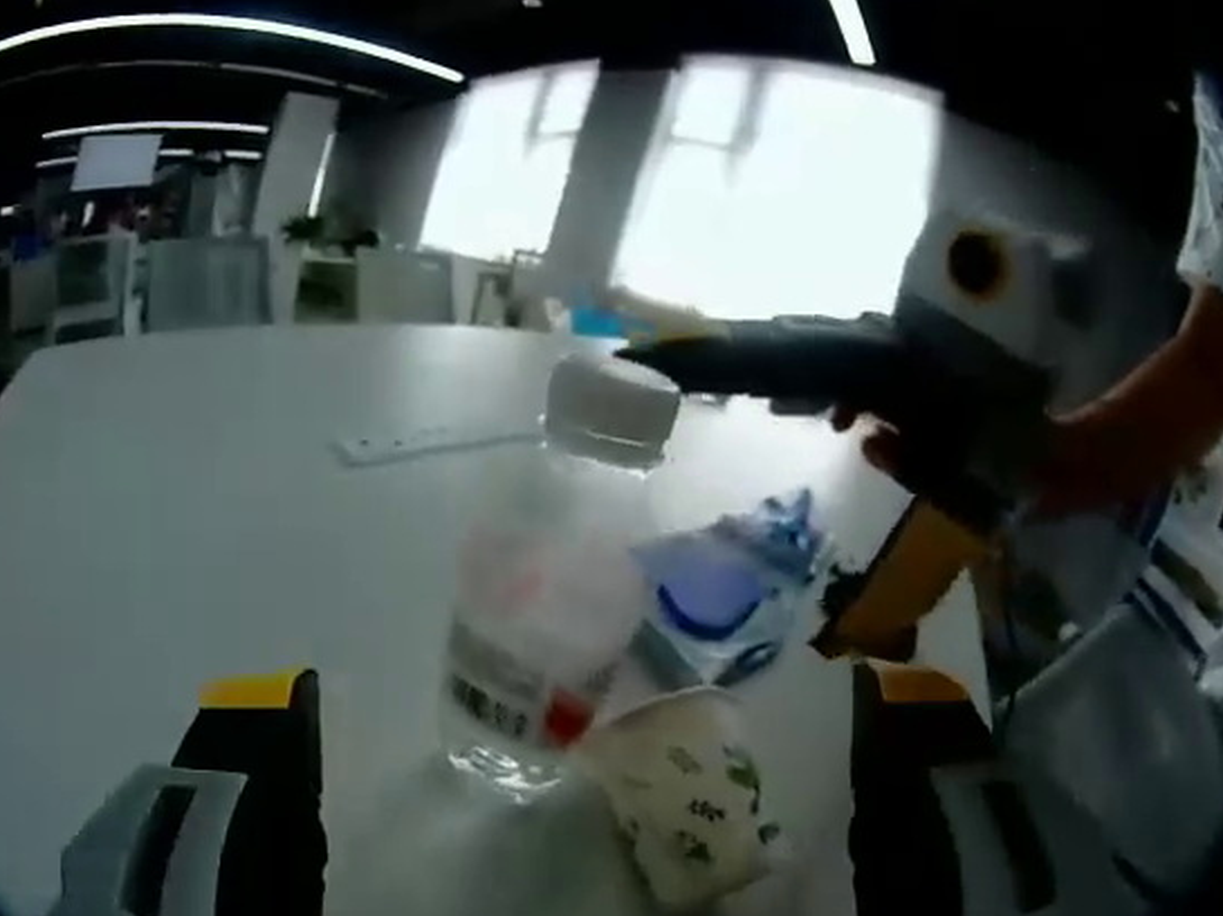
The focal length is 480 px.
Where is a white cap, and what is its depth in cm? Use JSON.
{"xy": [620, 402], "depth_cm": 10.8}
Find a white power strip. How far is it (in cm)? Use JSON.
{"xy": [420, 441], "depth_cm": 47.3}
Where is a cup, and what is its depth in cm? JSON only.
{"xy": [674, 766], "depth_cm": 14.0}
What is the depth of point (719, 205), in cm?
238.6
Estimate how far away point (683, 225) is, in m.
2.55
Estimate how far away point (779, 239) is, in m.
2.22
